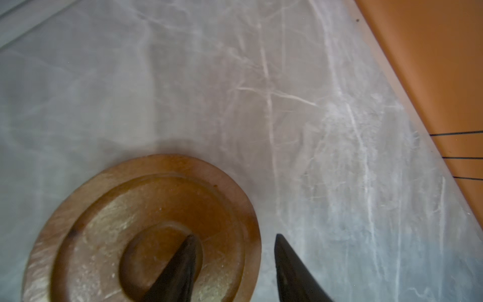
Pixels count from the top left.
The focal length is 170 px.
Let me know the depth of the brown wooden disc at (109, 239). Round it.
Roughly 0.08 meters

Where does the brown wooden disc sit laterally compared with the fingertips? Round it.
Left: 0.06 meters

